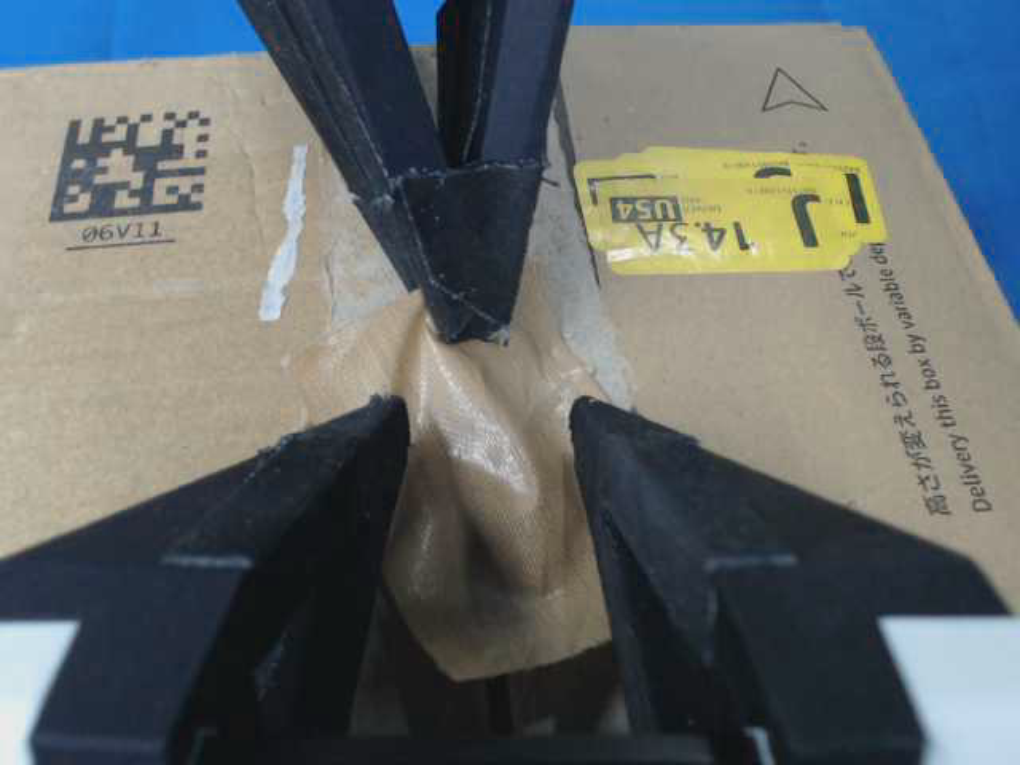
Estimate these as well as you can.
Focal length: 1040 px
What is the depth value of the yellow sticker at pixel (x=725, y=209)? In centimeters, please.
20.4
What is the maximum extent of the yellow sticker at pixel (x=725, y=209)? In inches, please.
2.5
